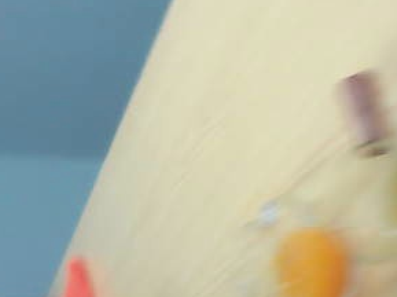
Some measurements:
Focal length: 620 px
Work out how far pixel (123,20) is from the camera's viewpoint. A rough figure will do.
209 cm

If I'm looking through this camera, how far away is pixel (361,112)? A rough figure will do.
34 cm

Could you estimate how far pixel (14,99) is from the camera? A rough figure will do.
245 cm

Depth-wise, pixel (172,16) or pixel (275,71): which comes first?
pixel (275,71)

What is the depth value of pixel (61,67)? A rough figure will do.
231 cm

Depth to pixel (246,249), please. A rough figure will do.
54 cm

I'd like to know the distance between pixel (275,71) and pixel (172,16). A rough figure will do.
28 cm

